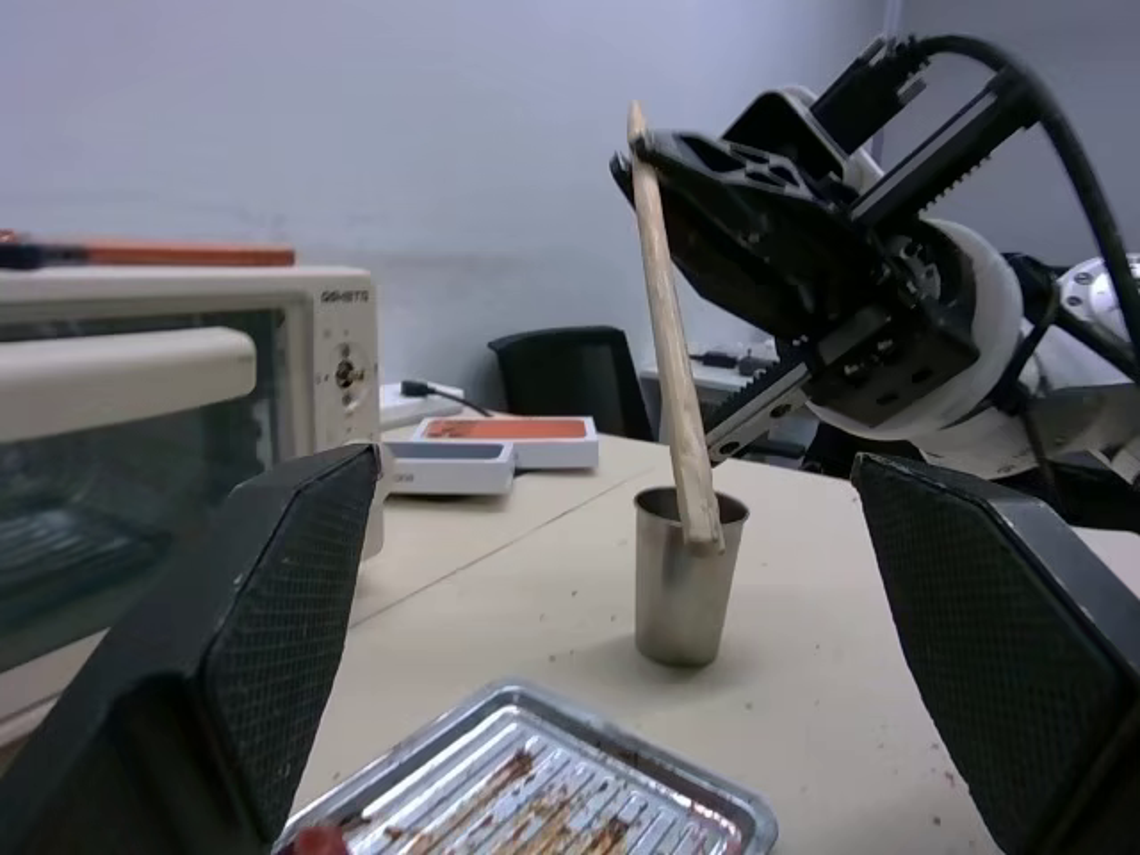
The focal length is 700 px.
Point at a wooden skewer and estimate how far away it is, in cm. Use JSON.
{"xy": [675, 339], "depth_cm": 14.3}
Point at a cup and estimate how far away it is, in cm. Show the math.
Position in the image: (690, 576)
Opposite edges: (636, 577), (732, 577)
Size in pixels = 732 − 636 = 96 px
Actual size ≈ 5.1 cm
Distance = focal length × actual size / size in pixels = 700 × 5.1 / 96 = 37.2 cm
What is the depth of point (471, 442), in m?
0.641
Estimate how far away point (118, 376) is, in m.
0.226
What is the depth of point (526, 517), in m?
0.581
